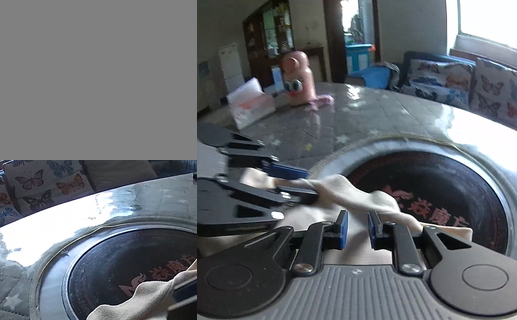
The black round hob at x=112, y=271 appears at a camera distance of 26 cm.
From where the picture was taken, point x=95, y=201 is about 50 cm away.
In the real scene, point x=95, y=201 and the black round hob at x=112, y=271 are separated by 27 cm, point to point.
